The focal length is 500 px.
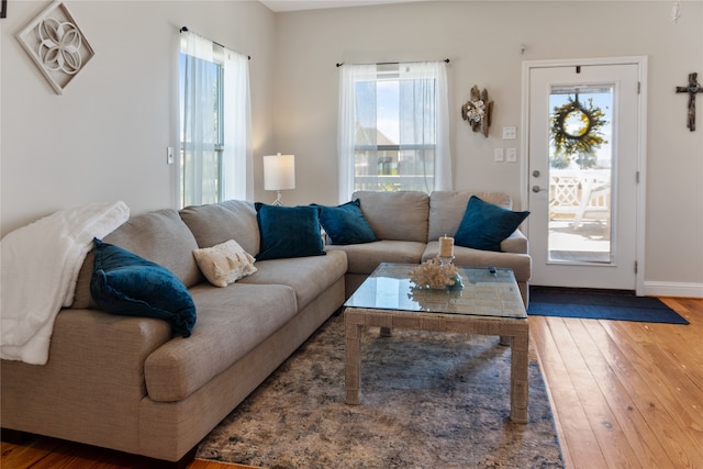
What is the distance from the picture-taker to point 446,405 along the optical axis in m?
2.35

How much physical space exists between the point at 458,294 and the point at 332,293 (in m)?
1.21

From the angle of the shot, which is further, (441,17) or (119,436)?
(441,17)

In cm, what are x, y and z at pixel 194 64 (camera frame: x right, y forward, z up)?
(-110, 353, 120)

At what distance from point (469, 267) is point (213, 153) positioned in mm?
2042

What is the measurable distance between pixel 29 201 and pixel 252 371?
4.27ft

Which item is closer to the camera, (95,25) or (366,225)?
(95,25)

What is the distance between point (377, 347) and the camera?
10.2ft

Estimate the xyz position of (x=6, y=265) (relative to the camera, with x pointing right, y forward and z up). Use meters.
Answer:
(-1.38, 2.01, -0.12)

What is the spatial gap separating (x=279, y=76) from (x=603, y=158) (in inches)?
125

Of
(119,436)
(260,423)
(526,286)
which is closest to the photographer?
(119,436)

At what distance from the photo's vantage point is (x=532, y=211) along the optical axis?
463 centimetres

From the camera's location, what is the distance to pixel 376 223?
4.48 metres

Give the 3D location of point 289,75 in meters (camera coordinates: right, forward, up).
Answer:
(-0.62, 5.05, 1.60)

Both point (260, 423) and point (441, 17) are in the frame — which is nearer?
point (260, 423)

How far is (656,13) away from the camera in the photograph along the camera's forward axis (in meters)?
4.30

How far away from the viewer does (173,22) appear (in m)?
3.33

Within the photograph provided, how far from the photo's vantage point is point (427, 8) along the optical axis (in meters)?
4.68

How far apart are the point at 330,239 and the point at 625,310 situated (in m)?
2.43

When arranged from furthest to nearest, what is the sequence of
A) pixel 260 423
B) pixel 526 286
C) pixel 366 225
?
pixel 366 225, pixel 526 286, pixel 260 423

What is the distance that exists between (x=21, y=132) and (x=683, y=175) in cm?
483

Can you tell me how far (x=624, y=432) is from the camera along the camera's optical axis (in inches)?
84.1

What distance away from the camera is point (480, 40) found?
4.61 metres
